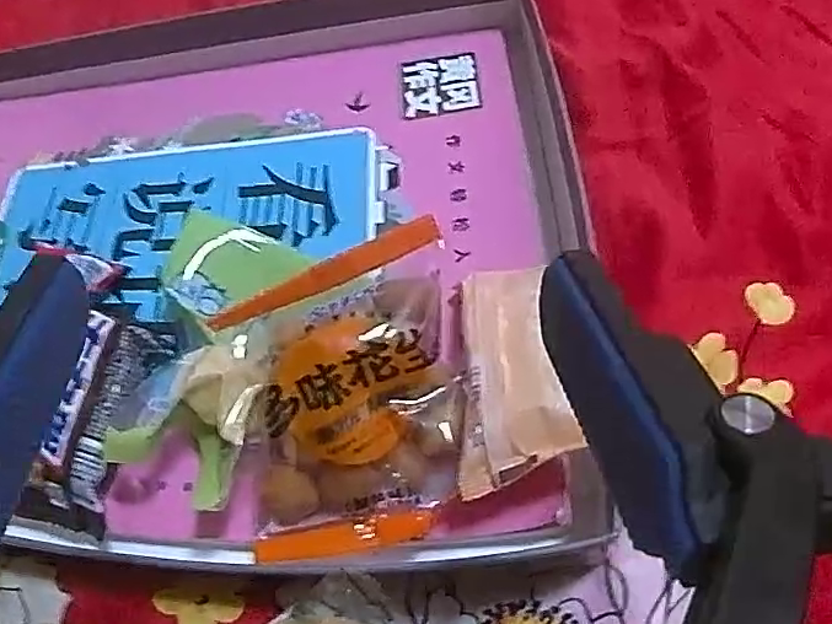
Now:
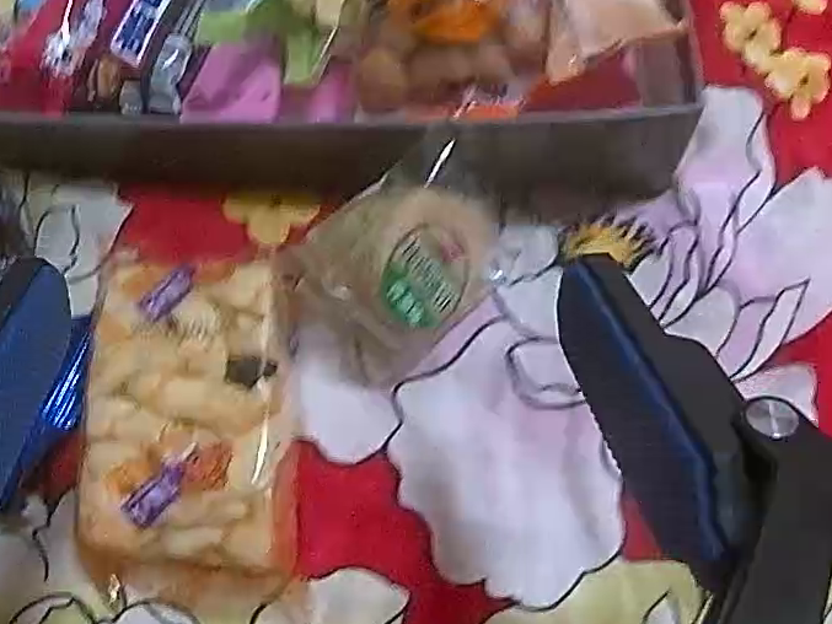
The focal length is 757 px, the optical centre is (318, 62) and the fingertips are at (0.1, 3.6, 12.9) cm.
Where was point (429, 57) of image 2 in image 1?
[337, 475]
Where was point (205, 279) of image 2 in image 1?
out of view
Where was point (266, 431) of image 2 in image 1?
out of view
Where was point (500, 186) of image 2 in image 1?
[425, 575]
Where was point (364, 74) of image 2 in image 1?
[272, 496]
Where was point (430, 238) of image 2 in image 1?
out of view
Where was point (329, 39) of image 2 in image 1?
[237, 457]
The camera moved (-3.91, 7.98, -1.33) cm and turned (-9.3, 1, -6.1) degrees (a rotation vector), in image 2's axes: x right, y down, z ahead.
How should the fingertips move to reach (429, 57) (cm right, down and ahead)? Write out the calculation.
Same point in image 1: (337, 475)
Lens distortion: too large to triangulate
Depth ≈ 20.7 cm
Right of the camera = (x - centre x) × depth / focal length = (429 - 318) × 20.7 / 757 = 3.0 cm
Down from the camera = (y - centre y) × depth / focal length = (57 - 62) × 20.7 / 757 = -0.1 cm
From the fingertips = (right, down, depth) - fingertips = (3.0, -0.1, 20.7) - (0.1, 3.6, 12.9) = (2.9, -3.7, 7.8) cm
Between the fingers? no
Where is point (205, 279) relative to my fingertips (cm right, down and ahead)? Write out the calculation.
Same point in image 1: out of view, so can't triangulate
Depth ≈ 17.5 cm
Right of the camera ≈ -2.7 cm
Down from the camera ≈ 5.2 cm
From the fingertips = (right, down, depth) - fingertips = (-2.7, 5.2, 17.5) - (0.1, 3.6, 12.9) = (-2.8, 1.6, 4.6) cm
Between the fingers? no
